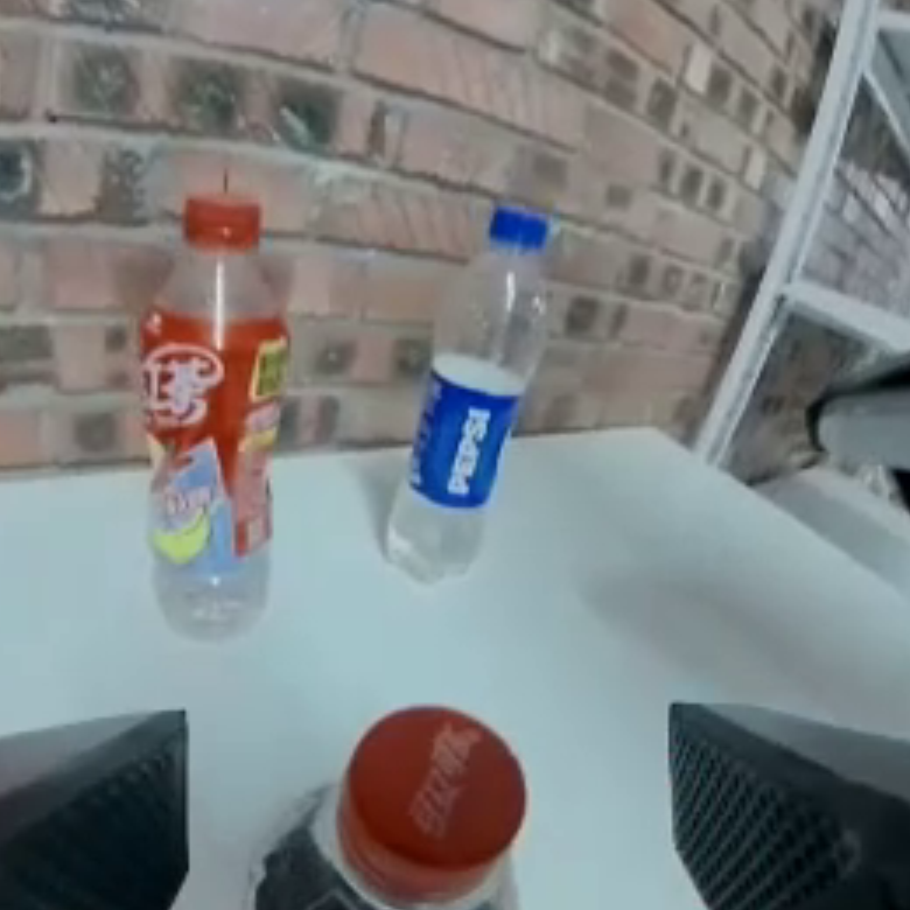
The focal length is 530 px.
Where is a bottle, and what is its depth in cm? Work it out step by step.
Pixel: (491, 323)
Opposite edges: (429, 380), (516, 408)
Apparent size = √((516 - 429)² + (408 - 380)²) = 91 px
Physical size ≈ 5.3 cm
Depth = focal length × physical size / apparent size = 530 × 5.3 / 91 = 30.9 cm
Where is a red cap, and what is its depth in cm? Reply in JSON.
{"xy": [435, 789], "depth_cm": 7.3}
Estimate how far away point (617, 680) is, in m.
0.32
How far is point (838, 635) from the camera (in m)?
0.40
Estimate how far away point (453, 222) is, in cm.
45.0
